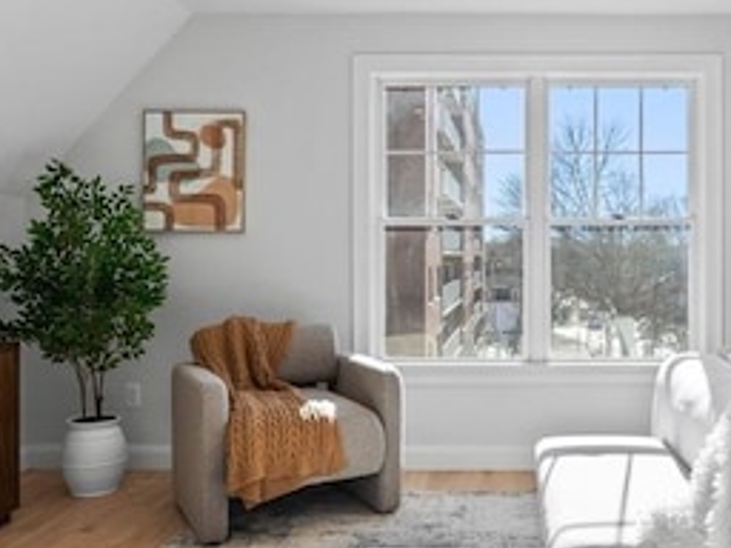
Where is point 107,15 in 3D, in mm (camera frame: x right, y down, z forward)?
(-1159, -1210, 4166)

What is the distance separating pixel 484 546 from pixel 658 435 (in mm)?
875

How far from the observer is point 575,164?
4.49 metres

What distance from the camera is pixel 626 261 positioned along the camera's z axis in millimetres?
4465

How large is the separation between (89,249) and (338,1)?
1.69 meters

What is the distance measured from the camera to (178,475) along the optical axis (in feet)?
12.4

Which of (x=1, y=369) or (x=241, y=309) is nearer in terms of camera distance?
(x=1, y=369)

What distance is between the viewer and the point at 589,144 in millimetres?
4474

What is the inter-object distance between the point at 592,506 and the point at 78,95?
11.4 ft

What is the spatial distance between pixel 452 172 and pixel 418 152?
0.22 metres

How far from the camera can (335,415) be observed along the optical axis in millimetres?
3683

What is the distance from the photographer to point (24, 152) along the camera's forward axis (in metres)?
4.61

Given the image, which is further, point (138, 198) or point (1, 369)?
point (138, 198)

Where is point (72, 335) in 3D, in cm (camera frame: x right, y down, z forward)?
(-126, 27, 407)

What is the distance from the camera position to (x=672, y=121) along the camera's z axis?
4392 mm

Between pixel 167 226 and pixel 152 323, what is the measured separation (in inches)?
25.0

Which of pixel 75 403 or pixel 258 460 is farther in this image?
pixel 75 403

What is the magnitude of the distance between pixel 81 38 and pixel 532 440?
2974 millimetres

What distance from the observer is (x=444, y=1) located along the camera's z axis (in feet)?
13.8

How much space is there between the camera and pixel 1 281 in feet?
13.7

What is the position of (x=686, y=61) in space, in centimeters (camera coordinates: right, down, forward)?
(173, -115, 424)
